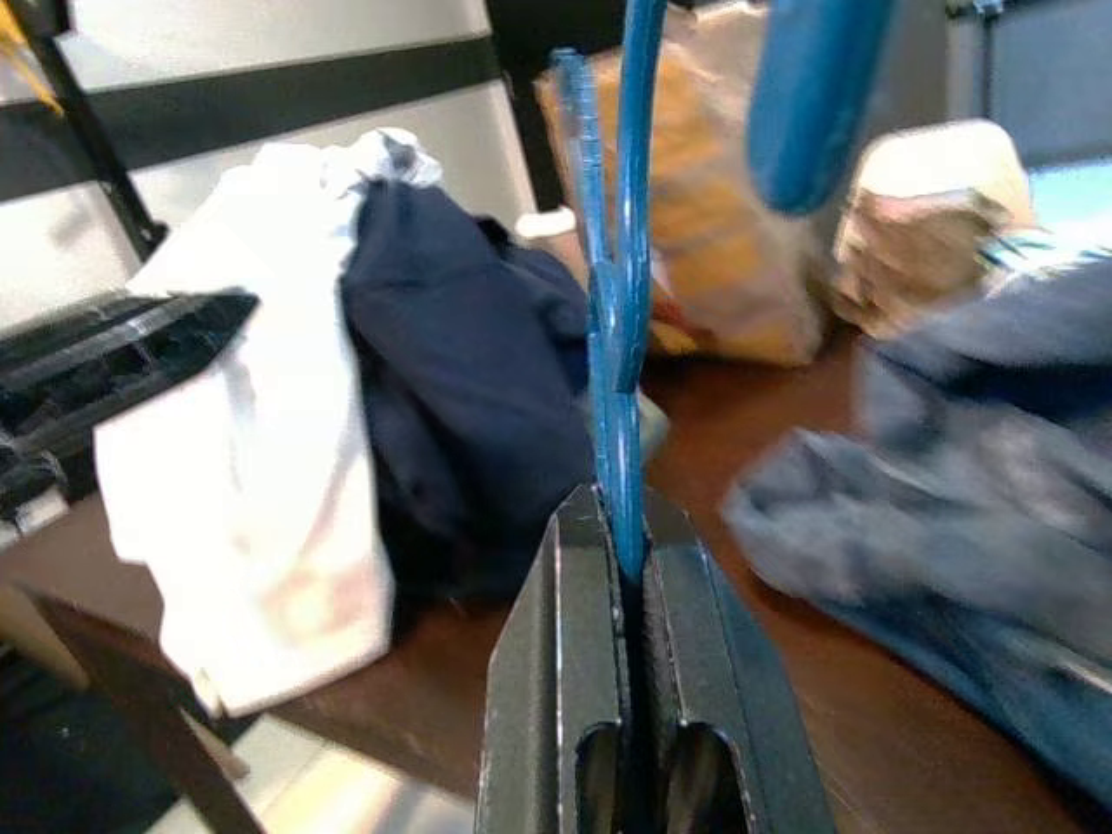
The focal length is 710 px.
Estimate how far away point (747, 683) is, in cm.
7.1
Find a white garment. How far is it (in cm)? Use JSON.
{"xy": [237, 478], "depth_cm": 37.1}
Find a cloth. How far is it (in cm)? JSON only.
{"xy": [457, 351], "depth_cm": 39.7}
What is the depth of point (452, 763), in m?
0.318
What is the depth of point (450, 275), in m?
0.430
